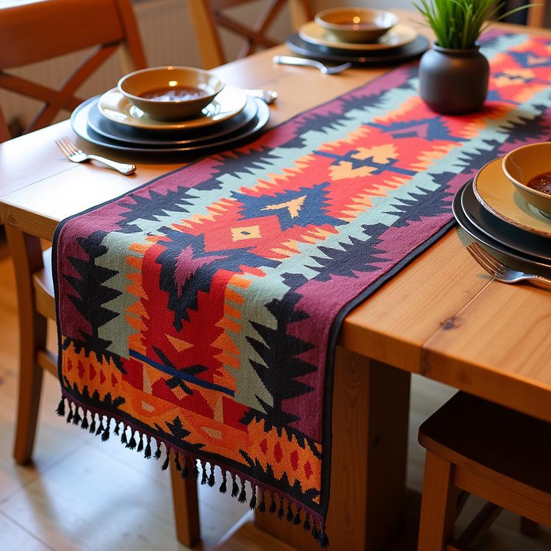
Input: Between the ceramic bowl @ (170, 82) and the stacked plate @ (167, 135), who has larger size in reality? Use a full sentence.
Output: Between the ceramic bowl @ (170, 82) and the stacked plate @ (167, 135), the one that would be longer end to end is the stacked plate.
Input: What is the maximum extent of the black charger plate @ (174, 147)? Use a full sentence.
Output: Taking its longest dimension, the black charger plate @ (174, 147) measures about 0.8 ft.
